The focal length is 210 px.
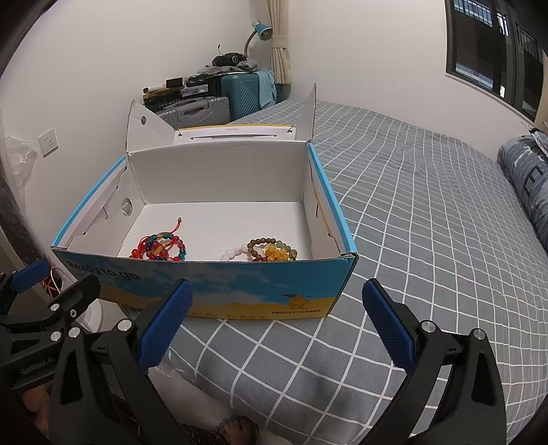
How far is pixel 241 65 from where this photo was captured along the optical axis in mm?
927

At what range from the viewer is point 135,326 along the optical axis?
0.060 meters

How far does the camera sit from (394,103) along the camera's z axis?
93.6 cm

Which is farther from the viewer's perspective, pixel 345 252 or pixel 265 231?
pixel 265 231

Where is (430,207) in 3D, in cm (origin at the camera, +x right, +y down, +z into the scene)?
(36.6, -3.7, 41.9)

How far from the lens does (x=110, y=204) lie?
10.33 inches

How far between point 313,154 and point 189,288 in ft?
0.814

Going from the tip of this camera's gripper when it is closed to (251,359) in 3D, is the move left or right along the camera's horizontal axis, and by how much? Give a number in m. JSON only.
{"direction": "left", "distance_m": 0.031}

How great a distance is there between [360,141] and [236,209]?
2.127ft

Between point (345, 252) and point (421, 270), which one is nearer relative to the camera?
point (345, 252)

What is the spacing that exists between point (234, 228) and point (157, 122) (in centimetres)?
34.0

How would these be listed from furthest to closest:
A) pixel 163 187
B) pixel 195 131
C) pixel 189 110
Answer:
1. pixel 189 110
2. pixel 195 131
3. pixel 163 187

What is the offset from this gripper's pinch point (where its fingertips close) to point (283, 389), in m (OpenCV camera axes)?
(0.002, 0.128, 0.032)

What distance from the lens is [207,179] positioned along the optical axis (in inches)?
13.89

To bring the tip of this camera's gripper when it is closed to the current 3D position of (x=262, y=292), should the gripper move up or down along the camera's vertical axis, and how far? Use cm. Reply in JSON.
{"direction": "down", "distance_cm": 2.4}

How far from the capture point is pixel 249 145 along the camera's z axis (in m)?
0.317

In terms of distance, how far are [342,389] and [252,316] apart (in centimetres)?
12.8

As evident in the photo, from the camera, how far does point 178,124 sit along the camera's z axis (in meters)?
0.730

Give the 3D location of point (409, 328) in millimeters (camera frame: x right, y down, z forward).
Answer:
(50, 41, 63)

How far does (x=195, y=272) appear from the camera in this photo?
15.3 cm

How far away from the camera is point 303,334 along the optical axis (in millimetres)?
211

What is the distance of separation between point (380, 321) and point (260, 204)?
0.321 m

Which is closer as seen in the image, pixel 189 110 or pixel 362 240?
pixel 362 240

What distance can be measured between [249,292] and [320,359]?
0.351ft

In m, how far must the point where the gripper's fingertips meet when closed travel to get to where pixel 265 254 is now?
0.155

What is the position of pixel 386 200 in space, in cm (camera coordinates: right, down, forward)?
(23.6, -4.9, 42.5)

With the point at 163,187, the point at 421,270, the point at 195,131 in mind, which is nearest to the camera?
the point at 421,270
